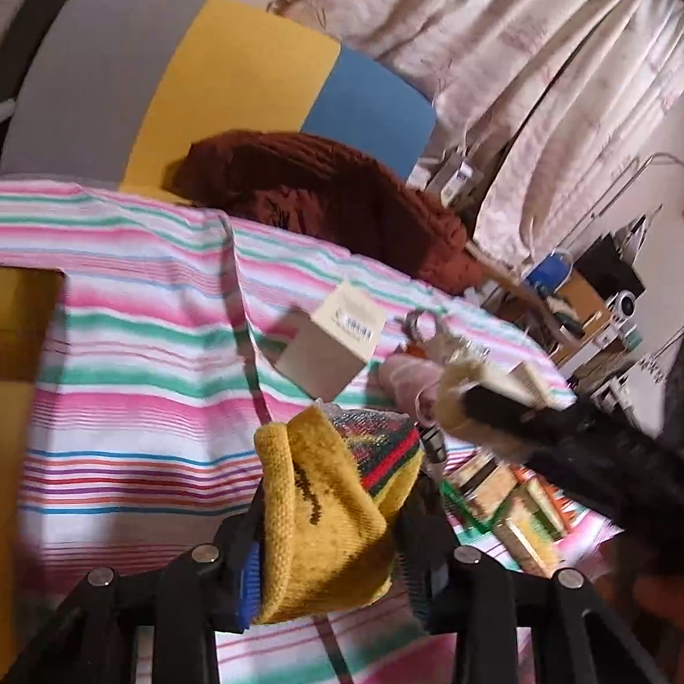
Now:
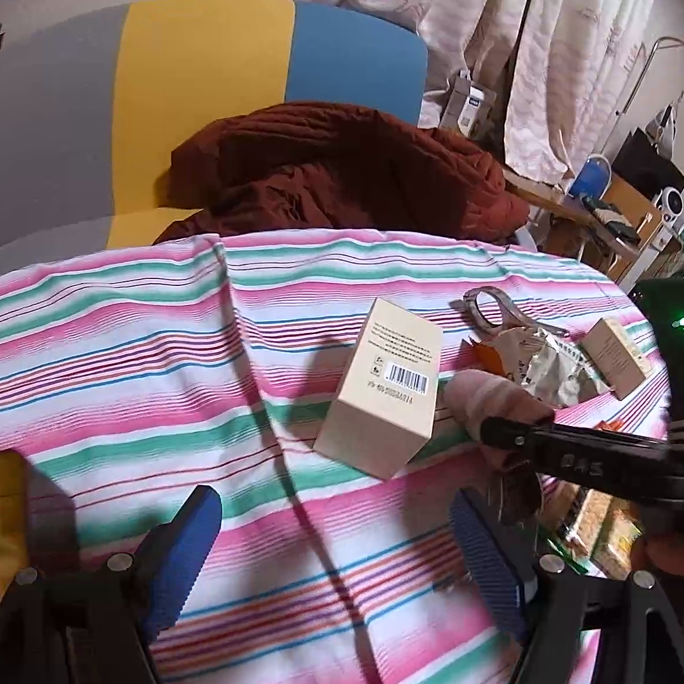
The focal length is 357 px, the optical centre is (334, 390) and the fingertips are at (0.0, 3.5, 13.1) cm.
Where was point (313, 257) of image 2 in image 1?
[295, 251]
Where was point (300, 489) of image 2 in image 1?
[263, 384]
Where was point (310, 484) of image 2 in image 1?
[269, 385]
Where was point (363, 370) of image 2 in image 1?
[328, 312]
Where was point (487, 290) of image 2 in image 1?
[428, 314]
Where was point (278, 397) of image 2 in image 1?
[256, 326]
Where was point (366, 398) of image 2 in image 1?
[329, 325]
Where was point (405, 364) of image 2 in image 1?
[357, 319]
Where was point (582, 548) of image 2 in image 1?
[481, 510]
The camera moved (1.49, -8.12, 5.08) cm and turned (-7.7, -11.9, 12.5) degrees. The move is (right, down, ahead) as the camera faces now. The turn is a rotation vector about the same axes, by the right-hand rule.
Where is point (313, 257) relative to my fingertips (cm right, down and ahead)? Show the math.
Same point in image 1: (295, 251)
Lens distortion: small
With the camera's turn undone = (295, 251) rotated by (7.7, 11.9, -12.5) degrees = (333, 199)
Shift in y = 199 − 257 = -58 px
Pixels from centre = 199 − 390 = -191 px
Depth = (focal length × move down − pixels from centre × move ahead) / shift = (357 × (-8.12) − (-191) × 5.08) / (-58) = (-2898.84 − (-970.28)) / (-58) = -1928.56 / (-58) = 33.3 cm
Right of the camera ≈ -2.1 cm
Down from the camera ≈ -13.1 cm
From the fingertips = (right, down, depth) − fingertips = (-2.1, -13.1, 33.3) − (0.0, 3.5, 13.1) = (-2.1, -16.6, 20.2) cm
Is that point where the fingertips would close? no
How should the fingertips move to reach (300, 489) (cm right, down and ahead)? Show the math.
Same point in image 1: (263, 384)
Lens distortion: small
With the camera's turn undone = (263, 384) rotated by (7.7, 11.9, -12.5) degrees = (332, 344)
Shift in y = 344 − 489 = -145 px
Pixels from centre = 344 − 390 = -46 px
Depth = (focal length × move down − pixels from centre × move ahead) / shift = (357 × (-8.12) − (-46) × 5.08) / (-145) = (-2898.84 − (-233.68)) / (-145) = -2665.16 / (-145) = 18.4 cm
Right of the camera = (x − centre x) × depth / focal length = (300 − 334) × 18.4 / 357 = -1.8 cm
Down from the camera = (y − centre y) × depth / focal length = (489 − 390) × 18.4 / 357 = 5.1 cm
From the fingertips = (right, down, depth) − fingertips = (-1.8, 5.1, 18.4) − (0.0, 3.5, 13.1) = (-1.8, 1.6, 5.3) cm
Is that point where the fingertips would close? no
